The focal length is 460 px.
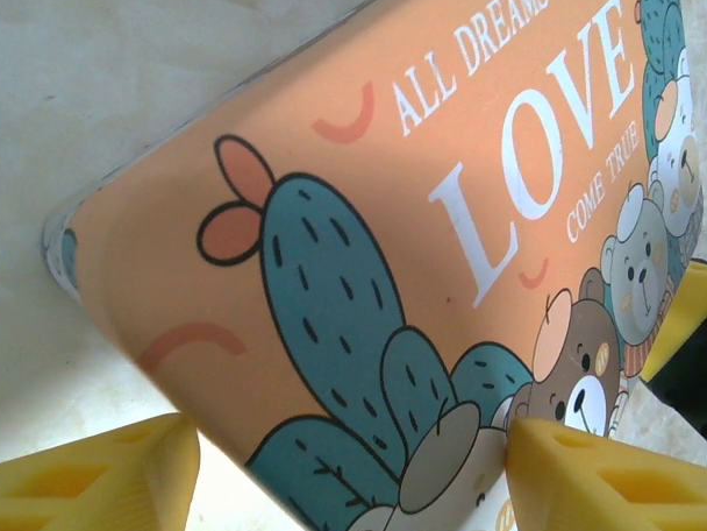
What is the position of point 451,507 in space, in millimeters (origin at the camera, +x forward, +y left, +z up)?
(81, -18, -43)

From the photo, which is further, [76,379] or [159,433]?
[76,379]

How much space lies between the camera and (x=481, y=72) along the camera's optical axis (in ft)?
0.249

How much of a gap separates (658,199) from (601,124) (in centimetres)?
4.7

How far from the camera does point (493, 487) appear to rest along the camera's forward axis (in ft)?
0.296

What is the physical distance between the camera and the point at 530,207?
3.52 inches

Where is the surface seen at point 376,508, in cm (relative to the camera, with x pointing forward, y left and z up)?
(6.8, -0.3, -3.7)

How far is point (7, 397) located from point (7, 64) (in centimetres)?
7.0

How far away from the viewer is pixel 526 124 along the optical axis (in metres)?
0.086

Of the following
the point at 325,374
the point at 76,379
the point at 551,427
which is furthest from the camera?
the point at 76,379

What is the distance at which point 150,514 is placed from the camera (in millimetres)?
73

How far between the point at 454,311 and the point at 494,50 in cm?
4.4

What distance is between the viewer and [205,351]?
52mm

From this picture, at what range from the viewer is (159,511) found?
76 mm

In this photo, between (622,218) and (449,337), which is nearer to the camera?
(449,337)

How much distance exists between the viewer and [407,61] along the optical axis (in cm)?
6.5

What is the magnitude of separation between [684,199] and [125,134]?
172 mm

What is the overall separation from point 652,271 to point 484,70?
0.329ft

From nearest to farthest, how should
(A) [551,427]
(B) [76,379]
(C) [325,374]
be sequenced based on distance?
(C) [325,374]
(A) [551,427]
(B) [76,379]

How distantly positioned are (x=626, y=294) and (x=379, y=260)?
0.313ft

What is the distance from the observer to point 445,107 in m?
0.071

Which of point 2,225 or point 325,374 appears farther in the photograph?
point 2,225

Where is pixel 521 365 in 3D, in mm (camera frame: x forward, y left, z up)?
(93, -34, -20)
